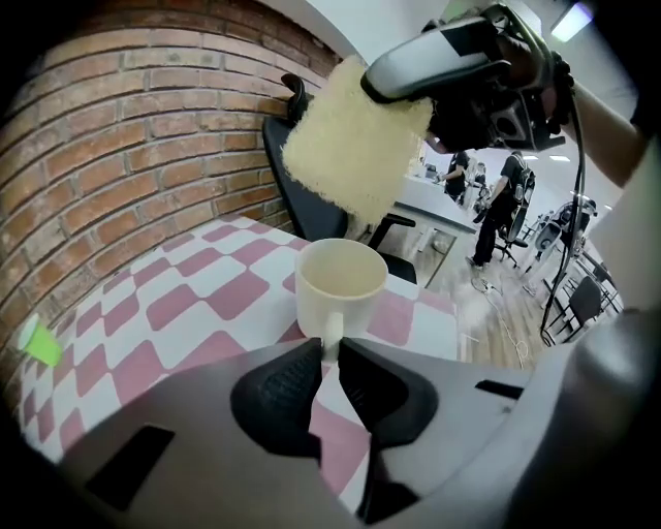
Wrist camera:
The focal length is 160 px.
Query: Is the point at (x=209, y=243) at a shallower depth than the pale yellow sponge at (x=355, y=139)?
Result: Nope
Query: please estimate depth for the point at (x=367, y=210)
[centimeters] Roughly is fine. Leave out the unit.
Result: 8
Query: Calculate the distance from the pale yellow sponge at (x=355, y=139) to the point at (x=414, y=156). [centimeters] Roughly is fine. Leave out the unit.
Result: 3
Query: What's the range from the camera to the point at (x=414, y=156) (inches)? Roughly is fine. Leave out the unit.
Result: 3
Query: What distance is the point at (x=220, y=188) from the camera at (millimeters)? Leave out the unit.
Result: 374
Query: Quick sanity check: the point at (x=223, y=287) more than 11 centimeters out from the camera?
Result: Yep
